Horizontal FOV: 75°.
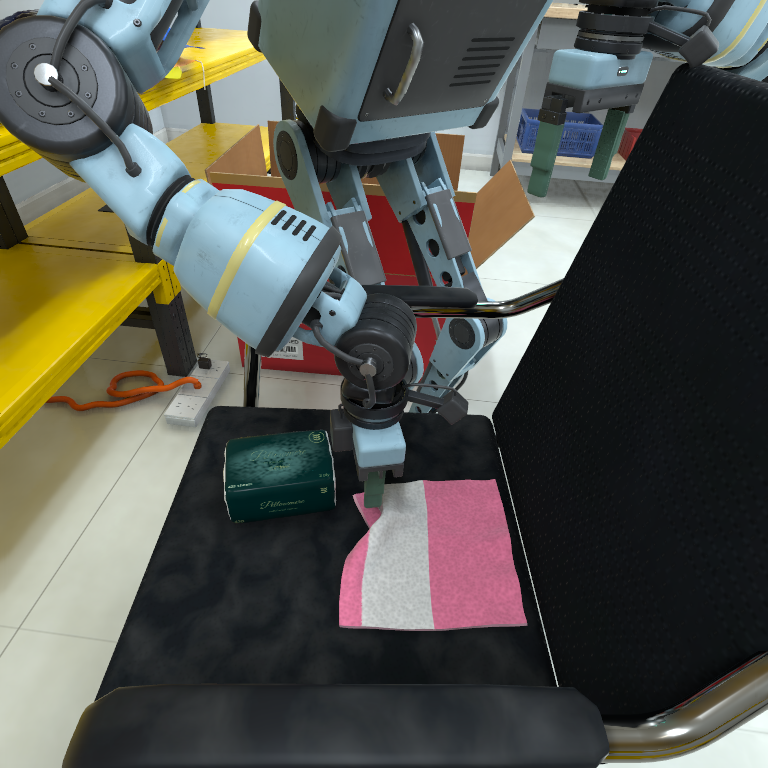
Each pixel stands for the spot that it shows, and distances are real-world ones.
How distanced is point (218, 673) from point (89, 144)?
0.469 meters

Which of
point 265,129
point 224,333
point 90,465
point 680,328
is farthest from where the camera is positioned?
point 265,129

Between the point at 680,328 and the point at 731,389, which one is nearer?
the point at 731,389

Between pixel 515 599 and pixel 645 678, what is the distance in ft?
0.569

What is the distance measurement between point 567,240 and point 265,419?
2.184 meters

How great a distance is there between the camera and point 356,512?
622mm

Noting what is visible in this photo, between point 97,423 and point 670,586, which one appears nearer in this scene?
point 670,586

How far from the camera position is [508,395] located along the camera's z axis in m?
0.718

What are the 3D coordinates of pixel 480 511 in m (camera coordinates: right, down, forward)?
(0.122, 0.161, 0.628)

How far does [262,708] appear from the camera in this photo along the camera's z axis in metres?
0.289

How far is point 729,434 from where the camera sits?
34.2 cm

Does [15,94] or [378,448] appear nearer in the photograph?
[15,94]

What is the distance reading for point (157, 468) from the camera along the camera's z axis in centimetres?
123.7

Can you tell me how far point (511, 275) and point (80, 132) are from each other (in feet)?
6.446

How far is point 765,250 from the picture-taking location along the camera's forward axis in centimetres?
34.0

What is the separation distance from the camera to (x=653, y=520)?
0.396m

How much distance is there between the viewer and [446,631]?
51.5cm

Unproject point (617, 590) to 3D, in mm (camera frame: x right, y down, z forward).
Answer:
(198, 175, 422)

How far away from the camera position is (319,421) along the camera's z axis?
0.743 metres

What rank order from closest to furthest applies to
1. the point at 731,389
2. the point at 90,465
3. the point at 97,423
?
the point at 731,389 < the point at 90,465 < the point at 97,423

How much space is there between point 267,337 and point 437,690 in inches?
11.14

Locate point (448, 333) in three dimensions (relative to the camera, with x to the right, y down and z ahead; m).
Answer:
(0.131, -0.103, 1.009)

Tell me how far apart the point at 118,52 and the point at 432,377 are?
0.858m
